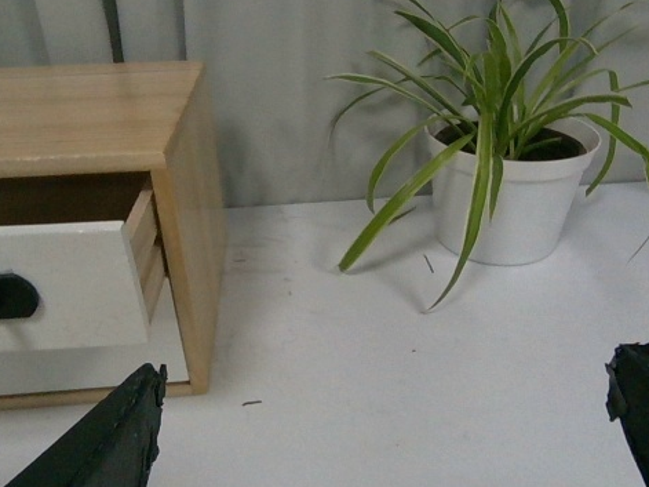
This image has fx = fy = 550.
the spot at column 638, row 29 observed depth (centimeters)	64.2
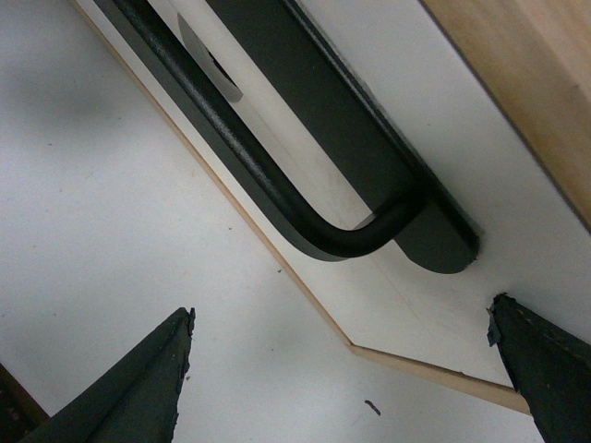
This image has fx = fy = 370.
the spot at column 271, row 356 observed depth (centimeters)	24.6
